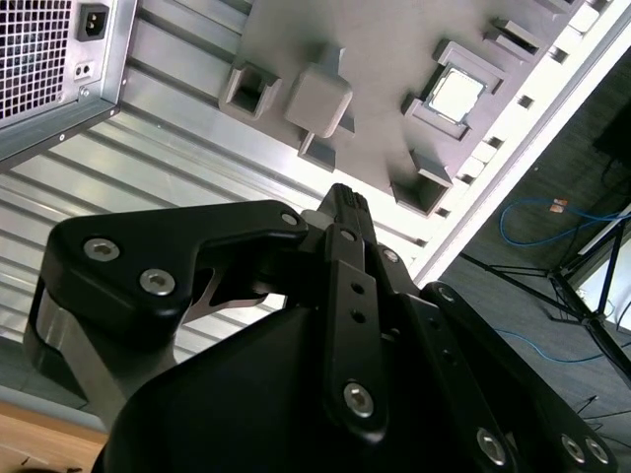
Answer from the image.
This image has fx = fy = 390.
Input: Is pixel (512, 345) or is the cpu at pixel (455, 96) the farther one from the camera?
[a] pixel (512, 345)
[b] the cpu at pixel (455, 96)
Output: [a] pixel (512, 345)
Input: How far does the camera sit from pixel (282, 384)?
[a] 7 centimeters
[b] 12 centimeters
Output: [a] 7 centimeters
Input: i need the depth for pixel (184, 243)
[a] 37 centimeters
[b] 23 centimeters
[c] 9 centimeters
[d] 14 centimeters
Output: [c] 9 centimeters
